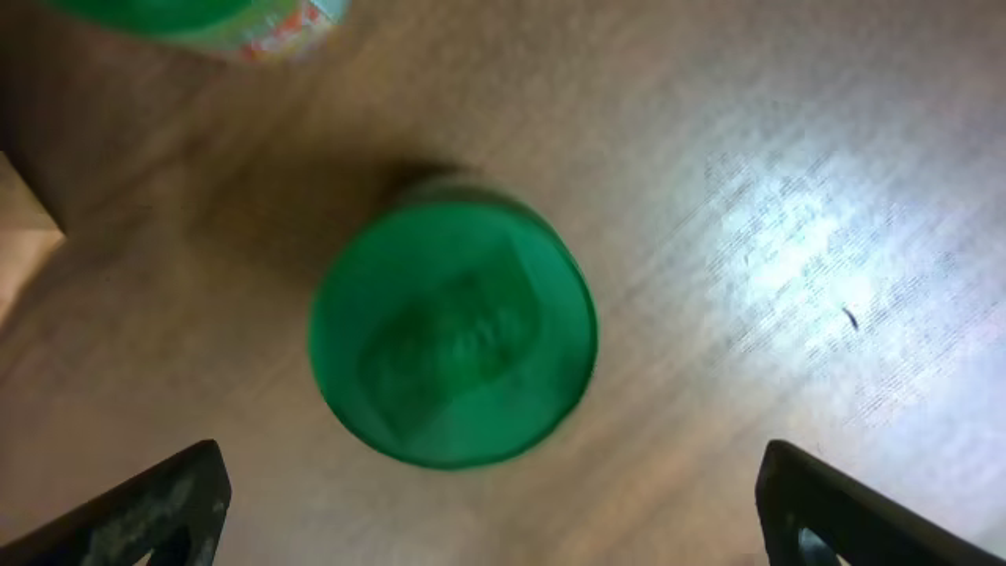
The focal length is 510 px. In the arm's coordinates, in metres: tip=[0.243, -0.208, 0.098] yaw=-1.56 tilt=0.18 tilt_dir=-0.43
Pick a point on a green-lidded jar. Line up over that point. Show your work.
Green-lidded jar: pixel (451, 340)
Spot straight below the gripper: (490, 402)
Offset right in the picture ≈ -0.009 m
Offset up in the picture ≈ 0.015 m
Picture right, in the arm's axes = (cos(yaw), sin(yaw)) = (cos(-1.56), sin(-1.56)) = (0.011, -1.000)
Picture up, in the arm's axes = (-sin(yaw), cos(yaw)) = (1.000, 0.011)
Move = offset right * picture right + offset up * picture up = -0.009 * (0.011, -1.000) + 0.015 * (1.000, 0.011) = (0.015, 0.009) m
New position = tip + move = (0.243, -0.208) + (0.015, 0.009) = (0.258, -0.199) m
Length of the move = sqrt(0.015^2 + 0.009^2) = 0.017 m
Lined up already (within 0.02 m)? 0.017 < 0.02, so yes
